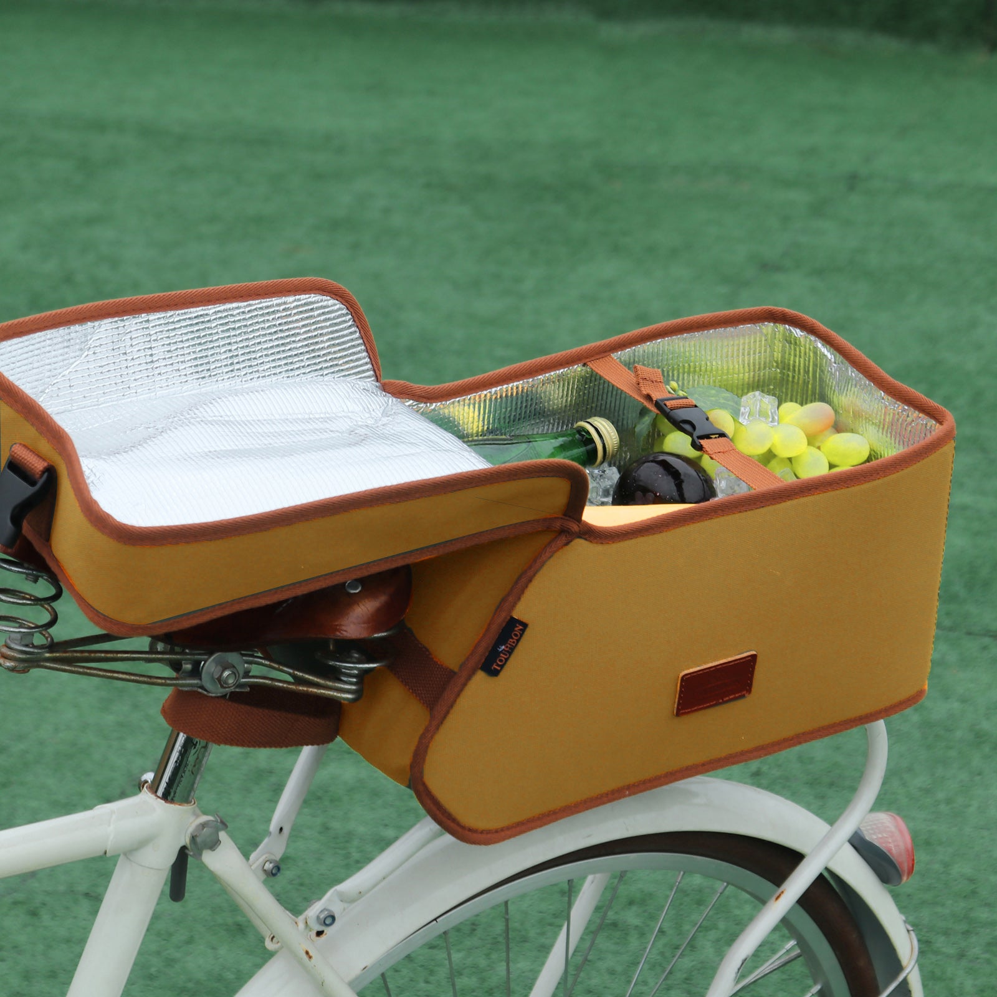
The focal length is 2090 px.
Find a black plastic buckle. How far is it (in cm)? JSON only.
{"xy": [689, 421], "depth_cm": 137.4}
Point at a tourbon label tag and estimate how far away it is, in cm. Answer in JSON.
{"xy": [503, 646], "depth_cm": 122.0}
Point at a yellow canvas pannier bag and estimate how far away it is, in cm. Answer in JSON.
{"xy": [669, 592], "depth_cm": 124.5}
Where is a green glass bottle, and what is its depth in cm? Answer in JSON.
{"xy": [553, 446], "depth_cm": 141.5}
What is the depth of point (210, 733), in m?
1.263
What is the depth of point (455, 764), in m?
1.239
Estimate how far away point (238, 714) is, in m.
1.268
